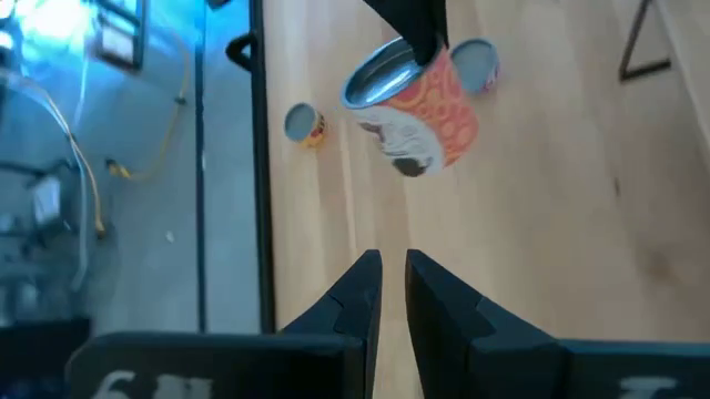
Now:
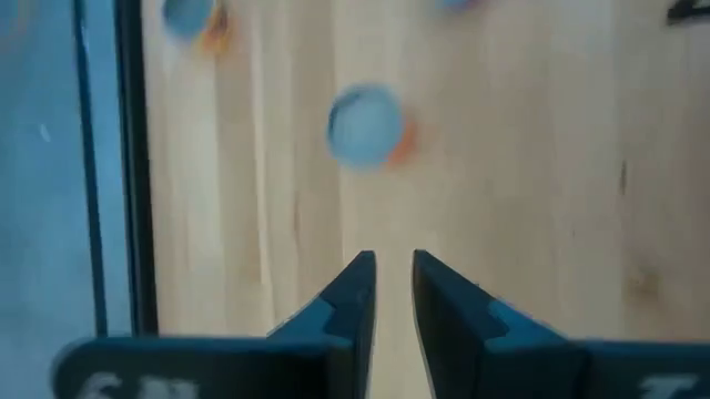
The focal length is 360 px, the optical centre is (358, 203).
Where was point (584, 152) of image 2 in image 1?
[582, 175]
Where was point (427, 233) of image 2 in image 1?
[476, 250]
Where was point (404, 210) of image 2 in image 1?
[456, 235]
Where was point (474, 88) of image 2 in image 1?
[494, 144]
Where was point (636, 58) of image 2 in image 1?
[605, 108]
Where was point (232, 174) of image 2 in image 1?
[330, 226]
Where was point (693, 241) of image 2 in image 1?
[684, 228]
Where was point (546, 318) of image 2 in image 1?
[580, 305]
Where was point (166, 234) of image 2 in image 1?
[284, 276]
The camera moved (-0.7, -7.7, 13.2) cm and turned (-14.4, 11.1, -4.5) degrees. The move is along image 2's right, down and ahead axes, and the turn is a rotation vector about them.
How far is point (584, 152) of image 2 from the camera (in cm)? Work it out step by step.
In image 1: (582, 175)
Lens distortion: small
Without the rotation = (582, 175) rotated by (14.4, -11.1, 4.5) degrees = (507, 102)
Shift in x = 507 - 584 = -77 px
Pixels from centre = 507 - 358 = 149 px
Depth = (focal length * move right - pixels from centre * move ahead) / shift = (360 * (-0.7) - 149 * 13.2) / (-77) = (-252 - 1966.8) / (-77) = -2218.8 / (-77) = 28.8 cm
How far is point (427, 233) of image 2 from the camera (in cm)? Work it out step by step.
In image 1: (476, 250)
Lens distortion: small
Without the rotation = (476, 250) rotated by (14.4, -11.1, 4.5) degrees = (402, 165)
Shift in y = 165 - 233 = -68 px
Pixels from centre = 165 - 203 = -38 px
Depth = (focal length * move down - pixels from centre * move ahead) / shift = (360 * (-7.7) - (-38) * 13.2) / (-68) = (-2772 - (-501.6)) / (-68) = -2270.4 / (-68) = 33.4 cm
